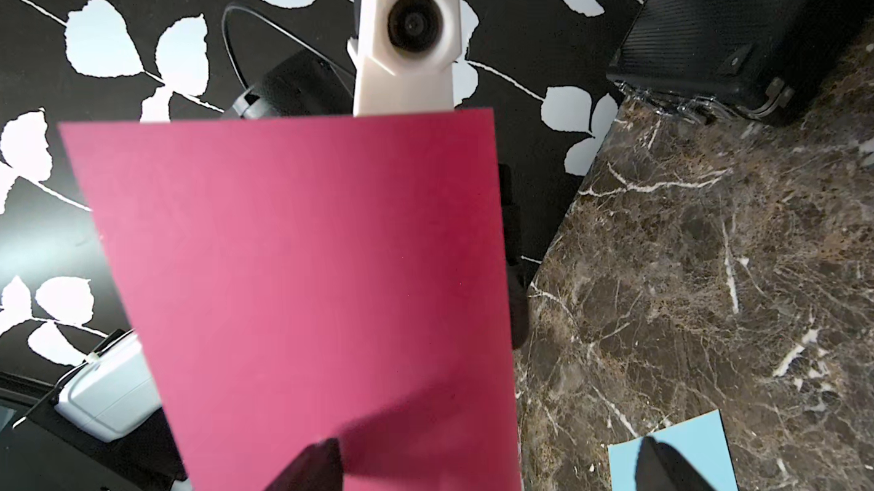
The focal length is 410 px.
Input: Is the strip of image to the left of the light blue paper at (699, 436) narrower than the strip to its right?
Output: no
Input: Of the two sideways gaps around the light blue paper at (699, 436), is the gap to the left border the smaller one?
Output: no
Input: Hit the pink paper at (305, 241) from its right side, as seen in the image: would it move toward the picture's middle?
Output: no
